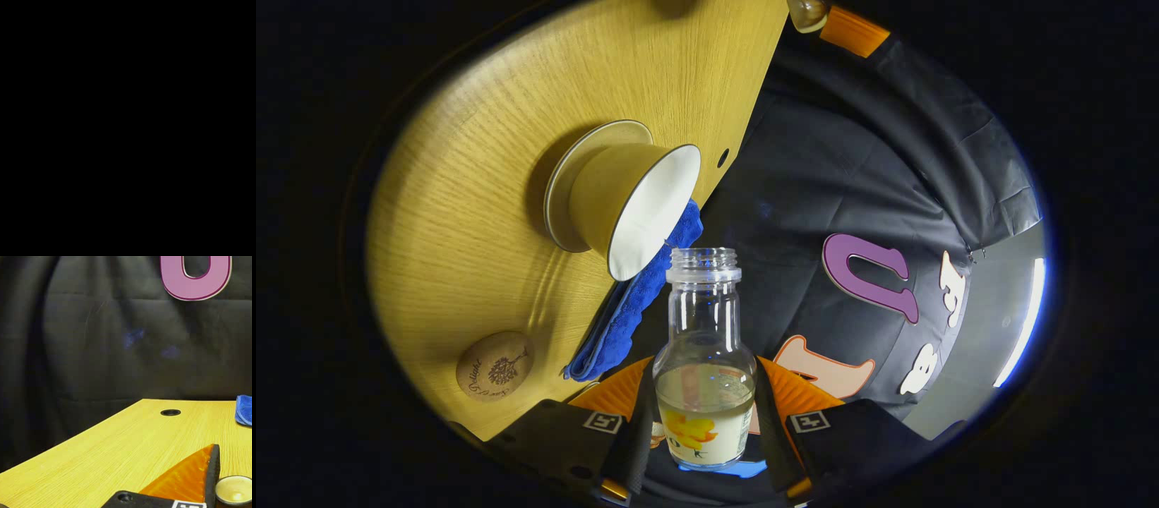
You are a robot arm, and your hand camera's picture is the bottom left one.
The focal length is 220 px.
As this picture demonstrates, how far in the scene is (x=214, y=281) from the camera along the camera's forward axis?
1.506 ft

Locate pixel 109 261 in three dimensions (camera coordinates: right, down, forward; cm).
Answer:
(-10.7, -43.9, 63.6)

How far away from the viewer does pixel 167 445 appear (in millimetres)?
351

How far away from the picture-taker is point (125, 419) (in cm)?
52.0

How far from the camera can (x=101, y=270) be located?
63.9cm

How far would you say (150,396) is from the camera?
0.710 metres

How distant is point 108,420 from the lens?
51.3 cm

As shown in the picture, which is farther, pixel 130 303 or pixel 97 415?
pixel 97 415

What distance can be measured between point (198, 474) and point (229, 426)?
13.00 inches

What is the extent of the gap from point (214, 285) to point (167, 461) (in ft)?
1.560

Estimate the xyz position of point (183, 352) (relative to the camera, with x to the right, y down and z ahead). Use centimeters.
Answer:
(17.0, -10.1, 61.7)

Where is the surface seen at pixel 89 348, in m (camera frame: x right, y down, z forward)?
(-0.122, -0.110, 0.679)

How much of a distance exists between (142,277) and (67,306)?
0.867ft

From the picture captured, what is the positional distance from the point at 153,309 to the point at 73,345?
0.282 meters

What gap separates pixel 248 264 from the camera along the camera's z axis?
1.429 ft

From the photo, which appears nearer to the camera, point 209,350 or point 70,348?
point 209,350

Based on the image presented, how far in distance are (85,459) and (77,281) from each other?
1.901 feet

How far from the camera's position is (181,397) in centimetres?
66.6

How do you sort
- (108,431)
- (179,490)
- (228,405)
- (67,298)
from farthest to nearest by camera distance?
(67,298) > (228,405) > (108,431) > (179,490)

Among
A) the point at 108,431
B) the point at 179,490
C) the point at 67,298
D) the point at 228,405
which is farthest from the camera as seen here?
the point at 67,298

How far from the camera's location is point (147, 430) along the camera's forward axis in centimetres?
43.3

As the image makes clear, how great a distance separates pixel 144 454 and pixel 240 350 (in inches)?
16.69
